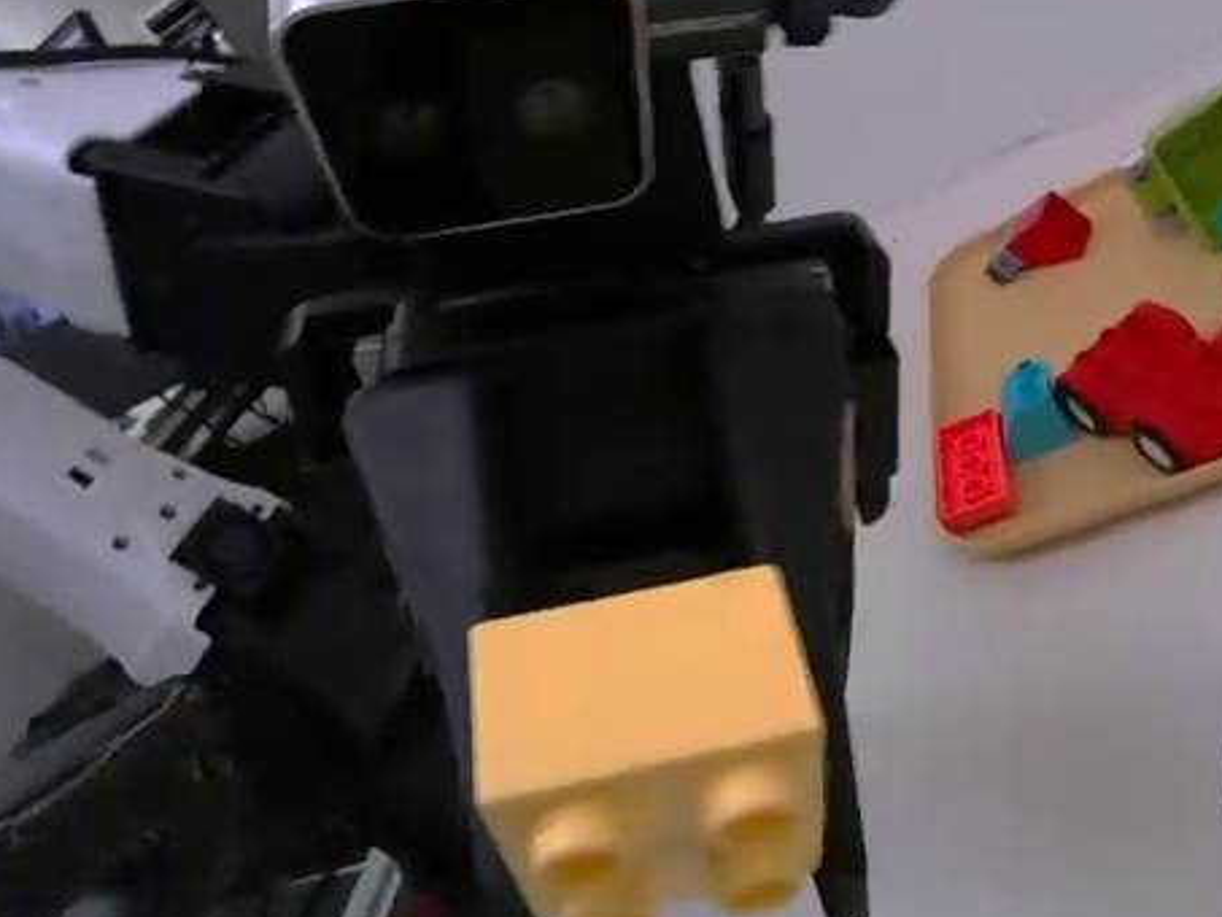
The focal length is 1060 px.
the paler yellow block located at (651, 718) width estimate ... 31 mm
